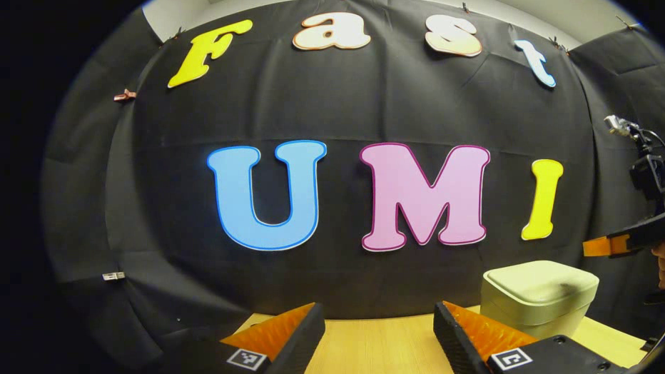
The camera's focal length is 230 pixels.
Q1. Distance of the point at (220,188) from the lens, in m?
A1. About 0.589 m

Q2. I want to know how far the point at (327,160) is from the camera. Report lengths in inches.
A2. About 22.5 in

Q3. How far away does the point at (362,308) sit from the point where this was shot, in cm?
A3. About 60.7 cm

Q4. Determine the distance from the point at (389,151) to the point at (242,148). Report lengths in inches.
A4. About 15.3 in

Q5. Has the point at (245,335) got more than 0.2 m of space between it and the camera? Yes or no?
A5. No

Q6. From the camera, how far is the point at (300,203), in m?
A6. About 0.571 m

